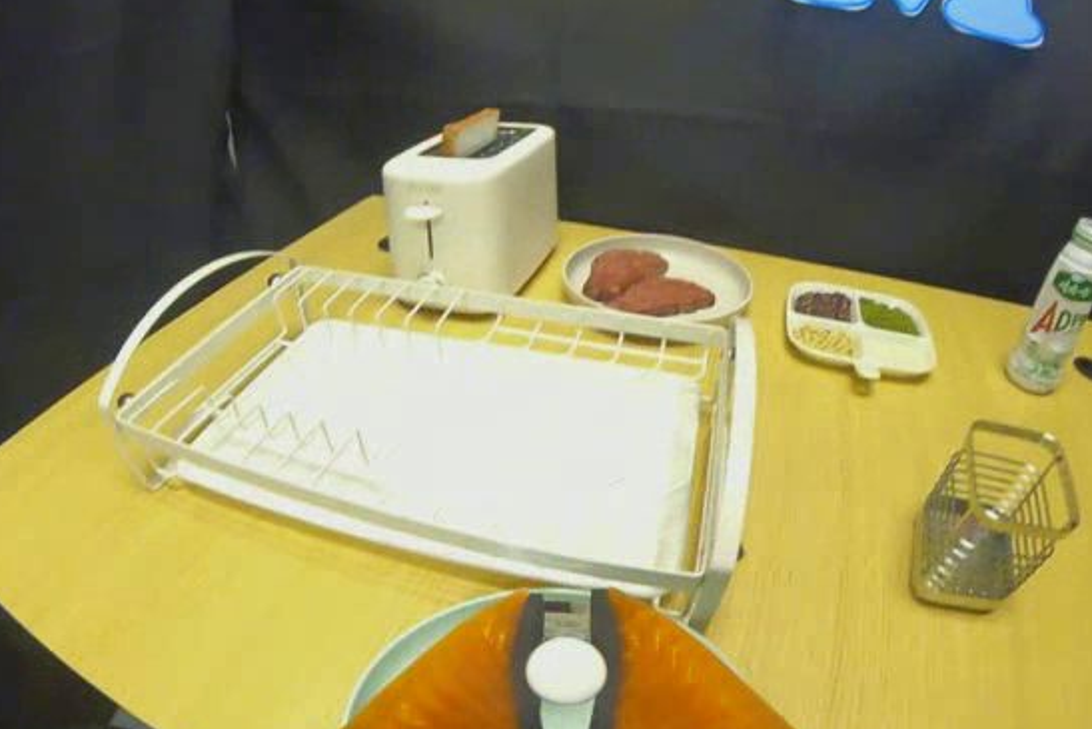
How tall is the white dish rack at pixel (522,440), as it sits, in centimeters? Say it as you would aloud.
six centimetres
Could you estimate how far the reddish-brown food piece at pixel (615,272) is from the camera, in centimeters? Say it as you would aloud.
seventy centimetres
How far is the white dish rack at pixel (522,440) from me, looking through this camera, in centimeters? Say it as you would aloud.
forty-eight centimetres
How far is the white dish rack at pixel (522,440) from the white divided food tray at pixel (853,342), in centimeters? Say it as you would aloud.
thirty-six centimetres
